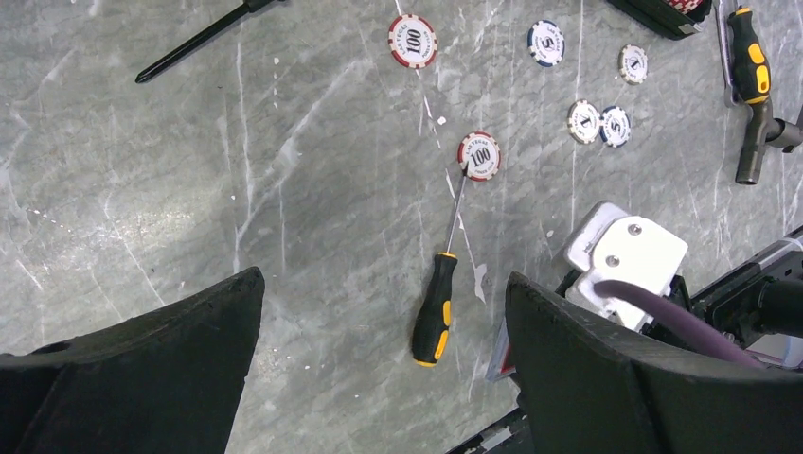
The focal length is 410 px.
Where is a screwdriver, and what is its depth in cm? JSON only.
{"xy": [433, 321], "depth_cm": 29.7}
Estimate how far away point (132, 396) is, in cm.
7.6
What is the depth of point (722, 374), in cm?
5.7
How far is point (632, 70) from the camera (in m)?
0.399
